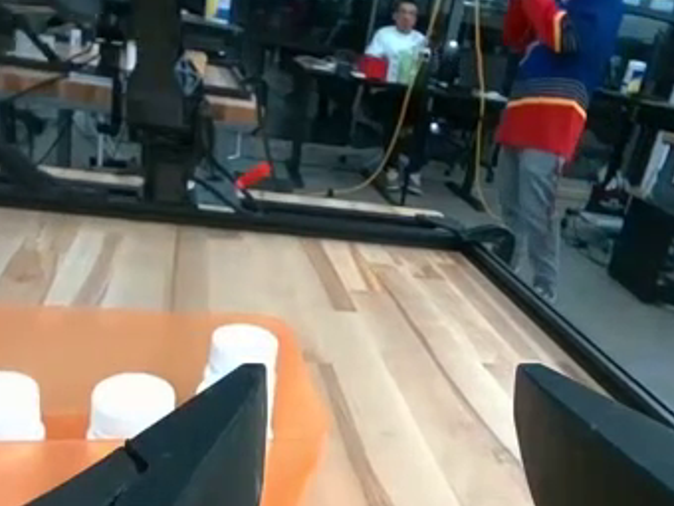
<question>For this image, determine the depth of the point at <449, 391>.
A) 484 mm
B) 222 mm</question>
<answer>A)</answer>
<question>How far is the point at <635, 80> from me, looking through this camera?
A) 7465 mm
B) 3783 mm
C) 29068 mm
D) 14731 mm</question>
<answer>B)</answer>
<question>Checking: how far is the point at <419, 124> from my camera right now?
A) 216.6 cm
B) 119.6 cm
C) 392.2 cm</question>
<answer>C)</answer>
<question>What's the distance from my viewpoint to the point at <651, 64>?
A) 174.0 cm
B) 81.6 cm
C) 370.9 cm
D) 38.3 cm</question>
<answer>C)</answer>
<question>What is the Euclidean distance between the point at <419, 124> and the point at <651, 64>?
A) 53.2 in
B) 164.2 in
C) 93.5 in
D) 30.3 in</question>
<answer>A)</answer>
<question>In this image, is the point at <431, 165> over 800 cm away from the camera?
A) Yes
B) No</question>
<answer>B)</answer>
